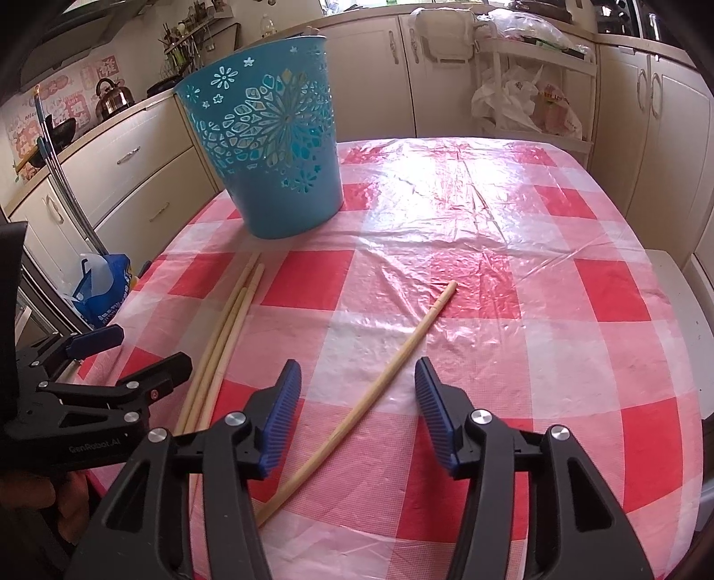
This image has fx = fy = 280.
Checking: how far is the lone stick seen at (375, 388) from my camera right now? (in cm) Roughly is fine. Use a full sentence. Along the camera's viewing axis, the lone stick seen at (375, 388) is 13 cm out.
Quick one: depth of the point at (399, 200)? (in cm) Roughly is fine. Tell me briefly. The camera depth at the point at (399, 200) is 23 cm.
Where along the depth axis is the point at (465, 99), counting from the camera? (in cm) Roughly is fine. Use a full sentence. The distance from the camera to the point at (465, 99) is 73 cm.
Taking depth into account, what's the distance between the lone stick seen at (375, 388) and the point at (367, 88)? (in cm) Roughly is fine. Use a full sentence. The distance from the lone stick seen at (375, 388) to the point at (367, 88) is 107 cm.
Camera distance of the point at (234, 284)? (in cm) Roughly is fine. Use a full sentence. The range from the camera to the point at (234, 284) is 20 cm.
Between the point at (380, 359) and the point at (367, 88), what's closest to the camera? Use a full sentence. Comparing the point at (380, 359) with the point at (367, 88), the nearer to the camera is the point at (380, 359).
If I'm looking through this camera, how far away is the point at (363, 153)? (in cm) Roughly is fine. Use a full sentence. In this image, the depth of the point at (363, 153) is roughly 33 cm.
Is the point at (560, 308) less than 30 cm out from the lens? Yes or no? yes
